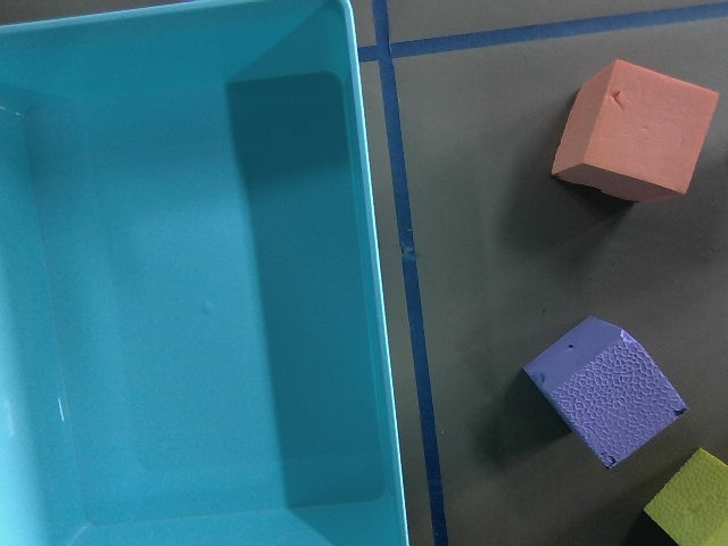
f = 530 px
distance camera to the point at column 535, row 138: 35.6cm
range to the point at column 424, row 424: 37.3cm
the point at column 535, row 138 to the point at column 712, row 449 straight line: 25.3cm
the point at column 6, row 319 camera range: 33.3cm
the point at column 75, row 345 camera distance: 37.0cm
the point at column 378, row 446 depth from viewpoint: 37.4cm
